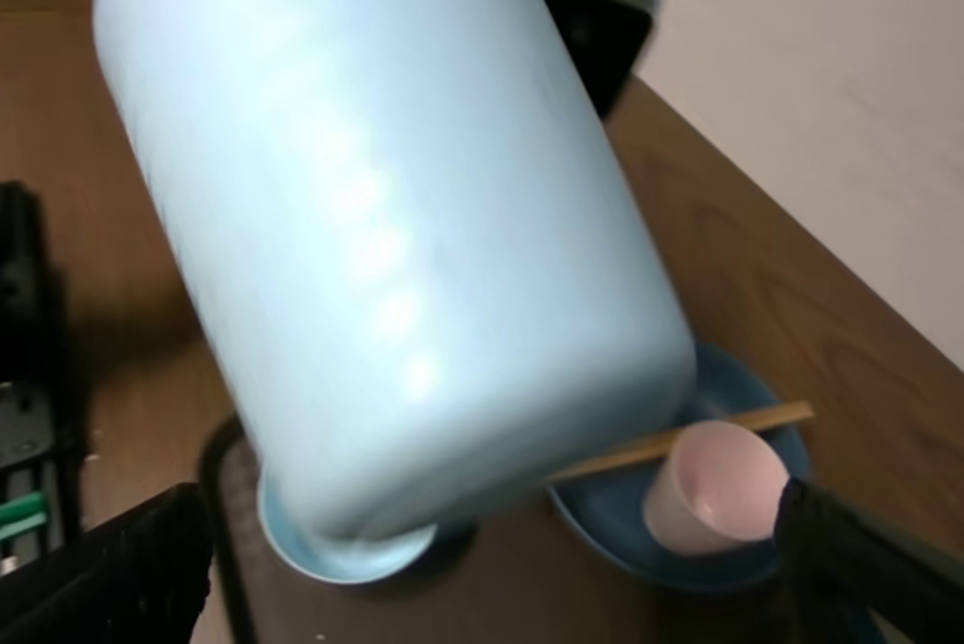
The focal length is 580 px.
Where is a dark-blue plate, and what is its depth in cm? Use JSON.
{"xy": [599, 501], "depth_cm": 43.0}
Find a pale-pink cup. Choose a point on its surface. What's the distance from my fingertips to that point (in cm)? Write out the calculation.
Where the fingertips would meet: pixel (478, 532), depth: about 9.5 cm
Pale-pink cup: pixel (723, 479), depth: about 38.2 cm
Ahead = object depth - fingertip depth = 38.2 - 9.5 = 28.7 cm
Right of the fingertips: about 16.0 cm
Down from the fingertips: about 7.2 cm
Distance = sqrt(ahead^2 + right^2 + down^2) = sqrt(28.7^2 + 16.0^2 + 7.2^2) = 33.6 cm
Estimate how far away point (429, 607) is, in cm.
37.7
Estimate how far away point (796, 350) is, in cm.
54.6
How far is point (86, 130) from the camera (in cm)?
61.6
